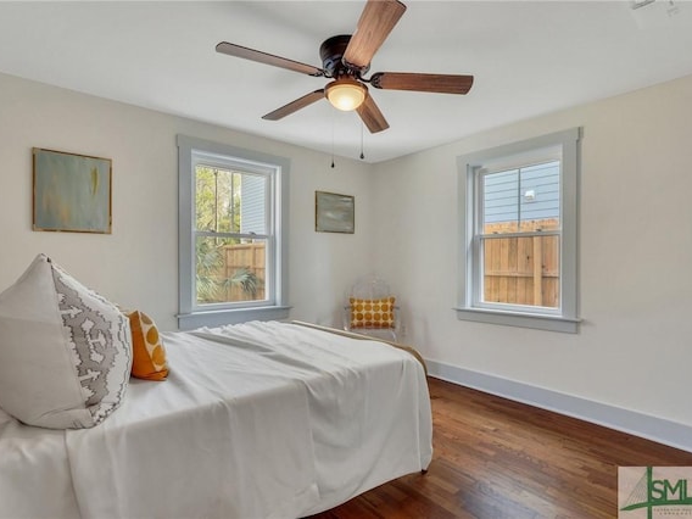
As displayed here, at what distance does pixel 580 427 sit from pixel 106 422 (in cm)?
295

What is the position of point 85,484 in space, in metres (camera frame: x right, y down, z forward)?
(-0.73, 0.63, 1.06)

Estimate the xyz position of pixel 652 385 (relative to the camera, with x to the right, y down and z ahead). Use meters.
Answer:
(2.09, 0.86, 2.49)

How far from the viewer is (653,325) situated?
2493 millimetres

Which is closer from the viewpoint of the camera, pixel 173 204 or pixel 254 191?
pixel 173 204

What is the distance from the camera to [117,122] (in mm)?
2769

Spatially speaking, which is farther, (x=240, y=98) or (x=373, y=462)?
(x=240, y=98)

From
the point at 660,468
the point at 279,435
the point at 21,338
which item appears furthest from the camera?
the point at 660,468

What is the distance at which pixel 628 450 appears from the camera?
2321 millimetres

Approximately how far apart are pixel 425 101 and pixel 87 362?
2568mm

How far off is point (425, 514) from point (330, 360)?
33.0 inches

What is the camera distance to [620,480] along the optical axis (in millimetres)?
1974

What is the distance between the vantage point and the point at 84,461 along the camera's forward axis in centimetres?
107

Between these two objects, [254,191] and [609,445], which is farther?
[254,191]

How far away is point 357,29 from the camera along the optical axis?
153 cm

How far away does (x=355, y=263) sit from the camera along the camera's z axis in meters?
4.35

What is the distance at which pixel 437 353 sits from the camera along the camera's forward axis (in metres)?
3.82

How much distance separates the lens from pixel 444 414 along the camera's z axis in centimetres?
288

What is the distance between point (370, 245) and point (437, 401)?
78.5 inches

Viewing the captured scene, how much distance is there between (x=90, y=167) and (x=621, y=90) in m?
3.74

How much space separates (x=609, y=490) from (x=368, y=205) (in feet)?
11.0

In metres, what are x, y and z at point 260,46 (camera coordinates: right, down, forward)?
(-0.47, -1.18, 2.07)

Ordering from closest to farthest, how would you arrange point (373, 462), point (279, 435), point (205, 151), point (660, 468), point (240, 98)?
point (279, 435)
point (373, 462)
point (660, 468)
point (240, 98)
point (205, 151)
